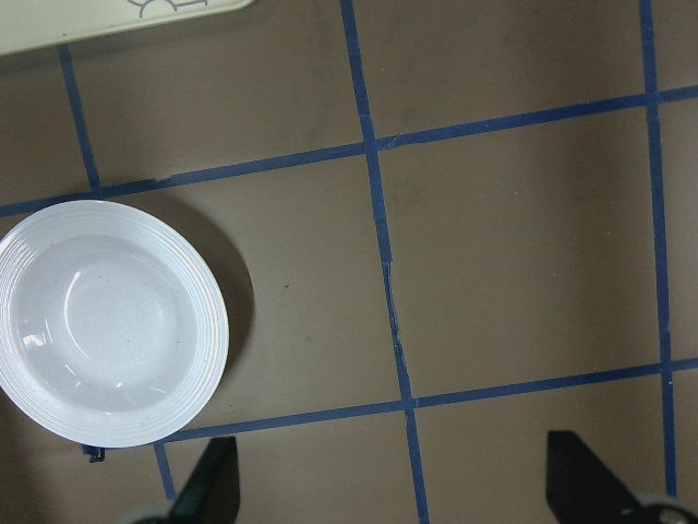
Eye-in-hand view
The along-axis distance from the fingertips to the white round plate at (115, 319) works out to 30.5 centimeters.
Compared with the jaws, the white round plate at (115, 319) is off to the left.
